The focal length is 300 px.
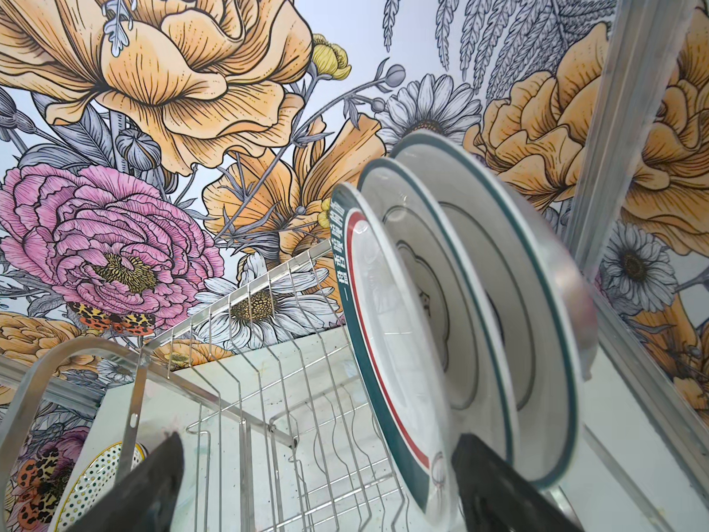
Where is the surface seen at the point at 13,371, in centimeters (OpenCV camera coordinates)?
(-81.6, 23.4, 60.6)

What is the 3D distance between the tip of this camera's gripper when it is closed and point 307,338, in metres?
0.563

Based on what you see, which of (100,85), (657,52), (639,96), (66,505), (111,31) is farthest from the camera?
(66,505)

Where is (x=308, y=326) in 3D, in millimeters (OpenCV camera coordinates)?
(-104, 127, 639)

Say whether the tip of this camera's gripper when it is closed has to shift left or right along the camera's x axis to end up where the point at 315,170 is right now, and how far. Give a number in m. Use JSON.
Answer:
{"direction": "left", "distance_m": 0.042}

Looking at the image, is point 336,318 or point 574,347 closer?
point 574,347

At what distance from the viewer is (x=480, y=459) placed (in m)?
0.082

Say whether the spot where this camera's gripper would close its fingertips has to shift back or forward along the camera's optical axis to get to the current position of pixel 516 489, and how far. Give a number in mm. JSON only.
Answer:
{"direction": "back", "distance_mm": 19}

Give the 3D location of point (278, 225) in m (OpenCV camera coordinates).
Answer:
(-0.120, -0.057, 0.450)

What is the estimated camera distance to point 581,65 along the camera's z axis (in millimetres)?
366

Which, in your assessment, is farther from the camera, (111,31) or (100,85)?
(100,85)

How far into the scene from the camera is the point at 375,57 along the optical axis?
328 millimetres

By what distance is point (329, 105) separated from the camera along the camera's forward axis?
0.350m

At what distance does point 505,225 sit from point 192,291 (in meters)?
0.548

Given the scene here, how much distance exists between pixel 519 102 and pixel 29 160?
0.603 metres

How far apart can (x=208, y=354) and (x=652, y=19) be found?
825mm

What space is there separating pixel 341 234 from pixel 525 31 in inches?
11.65

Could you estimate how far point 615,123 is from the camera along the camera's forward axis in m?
0.392

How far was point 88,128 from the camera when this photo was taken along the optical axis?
12.83 inches

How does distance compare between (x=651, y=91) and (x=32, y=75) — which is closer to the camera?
(x=32, y=75)

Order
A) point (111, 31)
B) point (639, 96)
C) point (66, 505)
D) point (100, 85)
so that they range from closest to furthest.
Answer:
point (111, 31) → point (100, 85) → point (639, 96) → point (66, 505)

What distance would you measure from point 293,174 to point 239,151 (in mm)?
73

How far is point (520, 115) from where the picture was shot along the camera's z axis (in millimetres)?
393

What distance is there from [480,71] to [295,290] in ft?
1.314

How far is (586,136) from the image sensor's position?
1.396ft

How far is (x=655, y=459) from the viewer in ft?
1.246

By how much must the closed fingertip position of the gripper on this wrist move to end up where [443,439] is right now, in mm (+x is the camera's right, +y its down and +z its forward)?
(42, -1, 10)
